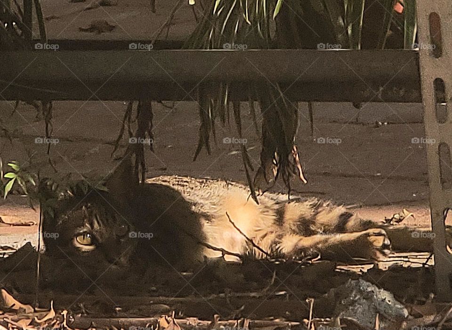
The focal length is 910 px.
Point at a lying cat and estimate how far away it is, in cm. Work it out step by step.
Location: (193, 227)
Endpoints: (43, 227), (382, 230)
Apparent size = sqrt((382 - 43)**2 + (230 - 227)**2) = 339 px
Real size ~ 38.1 cm
Depth = focal length * real size / apparent size = 910 * 38.1 / 339 = 102.3 cm
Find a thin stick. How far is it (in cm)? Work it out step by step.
Location: (214, 248)
Endpoints: (184, 231), (243, 259)
Apparent size = sqrt((243 - 184)**2 + (259 - 231)**2) = 65 px
Real size ~ 7.3 cm
Depth = focal length * real size / apparent size = 910 * 7.3 / 65 = 102.2 cm
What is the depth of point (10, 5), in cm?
103.5
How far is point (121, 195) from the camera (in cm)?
102.4
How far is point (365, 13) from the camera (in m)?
1.03
